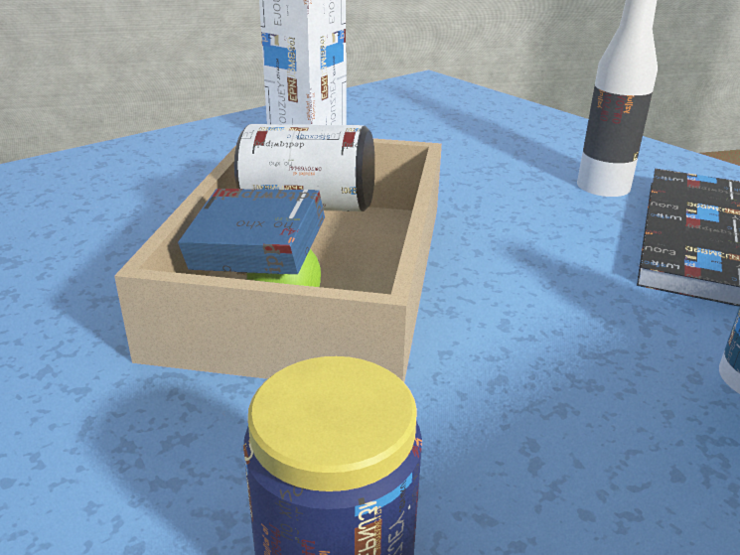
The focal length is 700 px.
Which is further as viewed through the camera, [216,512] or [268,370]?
[268,370]

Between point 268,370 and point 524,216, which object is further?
point 524,216

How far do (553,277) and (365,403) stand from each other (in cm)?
35.6

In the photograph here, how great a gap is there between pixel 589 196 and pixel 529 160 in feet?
0.375

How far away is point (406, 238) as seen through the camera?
528 mm

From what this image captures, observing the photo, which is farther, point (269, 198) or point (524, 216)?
point (524, 216)

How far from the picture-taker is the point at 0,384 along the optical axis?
49.4cm

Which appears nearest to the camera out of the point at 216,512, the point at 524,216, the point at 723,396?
the point at 216,512

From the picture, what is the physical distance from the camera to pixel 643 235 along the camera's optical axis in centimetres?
70.0

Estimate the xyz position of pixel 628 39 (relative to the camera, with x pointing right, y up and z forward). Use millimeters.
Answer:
(262, 242, 703)

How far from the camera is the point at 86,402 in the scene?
1.571 ft

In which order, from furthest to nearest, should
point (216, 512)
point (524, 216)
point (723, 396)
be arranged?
point (524, 216) → point (723, 396) → point (216, 512)

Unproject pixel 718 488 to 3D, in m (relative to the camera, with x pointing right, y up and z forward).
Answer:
(0.211, -0.128, 0.420)

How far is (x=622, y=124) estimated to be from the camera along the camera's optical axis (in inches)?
28.95

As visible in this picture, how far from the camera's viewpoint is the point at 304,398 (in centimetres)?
32.2

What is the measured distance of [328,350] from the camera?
1.575ft

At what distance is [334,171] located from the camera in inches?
22.55

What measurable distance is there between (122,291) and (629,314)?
0.399 meters

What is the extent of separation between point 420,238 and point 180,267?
0.192 meters

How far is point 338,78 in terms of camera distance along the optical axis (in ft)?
2.869

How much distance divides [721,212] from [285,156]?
1.463 feet

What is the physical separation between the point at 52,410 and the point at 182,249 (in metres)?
0.140

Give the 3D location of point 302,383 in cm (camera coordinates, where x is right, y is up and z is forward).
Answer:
(-3.2, -5.0, 33.1)
